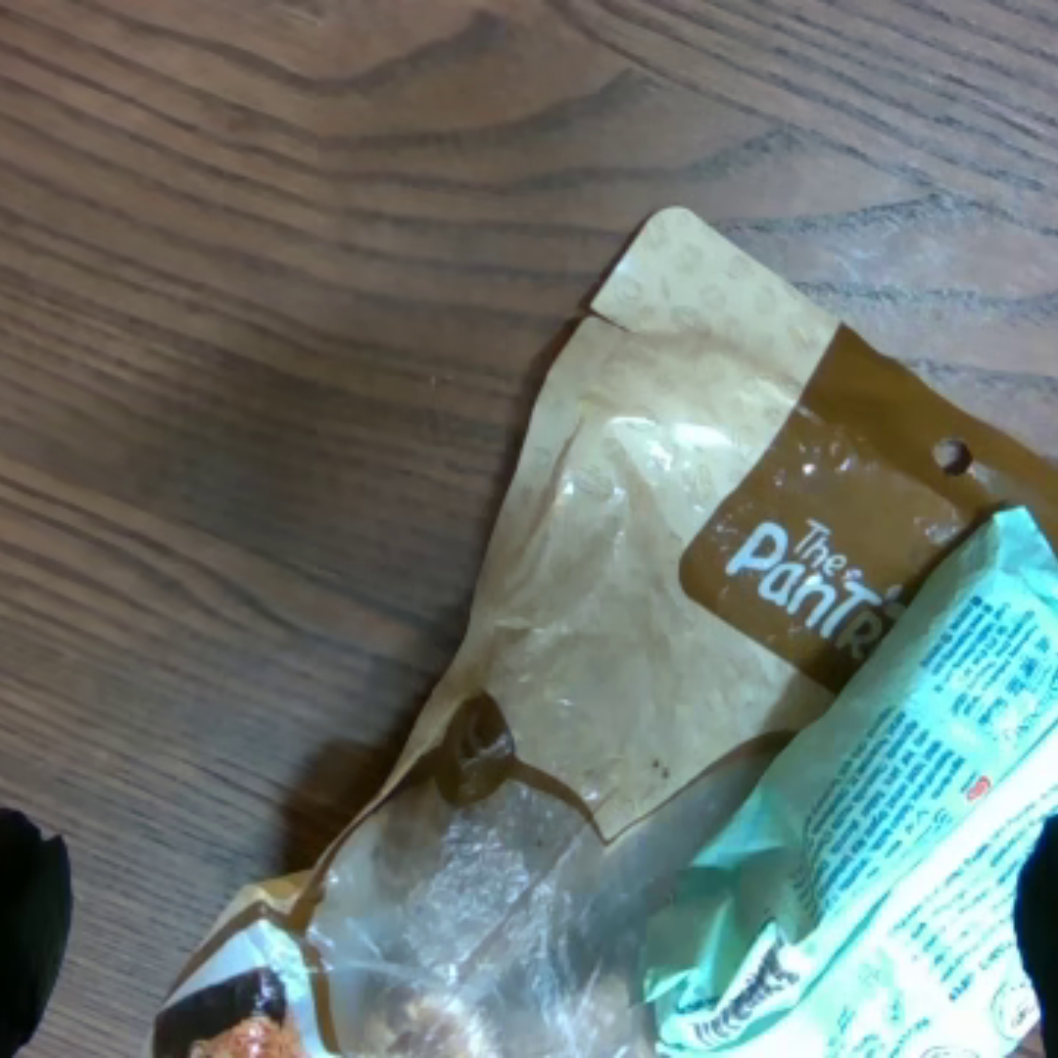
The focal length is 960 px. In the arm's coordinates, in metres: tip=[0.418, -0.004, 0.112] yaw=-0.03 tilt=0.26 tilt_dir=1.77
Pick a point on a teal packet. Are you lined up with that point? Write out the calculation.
Teal packet: pixel (830, 950)
Where the gripper would land: (531, 612)
Gap right in the image ≈ 0.056 m
Gap up in the image ≈ -0.057 m
Image right, in the arm's axes = (cos(yaw), sin(yaw)) = (cos(-0.03), sin(-0.03)) = (1.000, -0.030)
Image up, in the arm's axes = (-sin(yaw), cos(yaw)) = (0.030, 1.000)
Move = gap right × image right + gap up × image up = 0.056 × (1.000, -0.030) + (-0.057) × (0.030, 1.000) = (0.054, -0.059) m
Goal = tip + move = (0.418, -0.004) + (0.054, -0.059) = (0.472, -0.063) m
Length of the move = √(0.054² + (-0.059)²) = 0.080 m
Lined up (within 0.02 m)? 0.080 ≥ 0.02, so no
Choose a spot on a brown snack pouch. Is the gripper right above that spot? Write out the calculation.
Brown snack pouch: pixel (756, 480)
Where the gripper would land: (531, 612)
Gap right in the image ≈ 0.042 m
Gap up in the image ≈ 0.024 m
Image right, in the arm's axes = (cos(yaw), sin(yaw)) = (cos(-0.03), sin(-0.03)) = (1.000, -0.030)
Image up, in the arm's axes = (-sin(yaw), cos(yaw)) = (0.030, 1.000)
Move = gap right × image right + gap up × image up = 0.042 × (1.000, -0.030) + 0.024 × (0.030, 1.000) = (0.043, 0.023) m
Goal = tip + move = (0.418, -0.004) + (0.043, 0.023) = (0.461, 0.019) m
Length of the move = √(0.043² + 0.023²) = 0.049 m
Lined up (within 0.02 m)? 0.049 ≥ 0.02, so no
